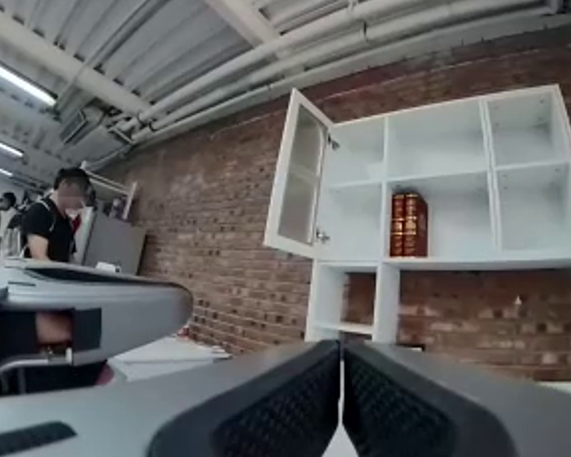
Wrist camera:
[request] Which is more close to camera, point (229, 157) or point (430, 279)?
[reply] The closer one is point (430, 279).
[request] What is the distance between the camera and point (428, 161)?
[reply] I'd say 49.3 inches.
[request] From this vantage point, how far off is point (480, 223)?
[reply] 41.5 inches or so.
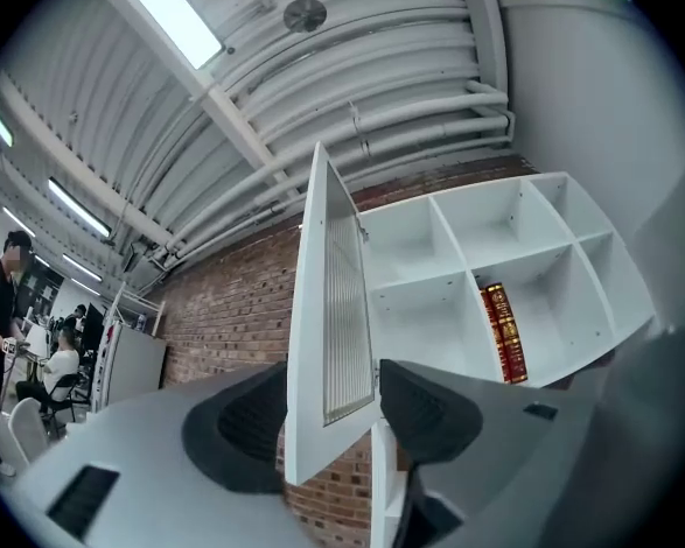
[request] Which is more close to camera, point (244, 365) or point (301, 206)?
[reply] The closer one is point (244, 365).
[request] What is the distance between the camera and point (194, 255)?
[reply] I'd say 73.5 inches.
[request] From this vantage point, how far off is point (453, 287)?
[reply] 19.1 inches or so.
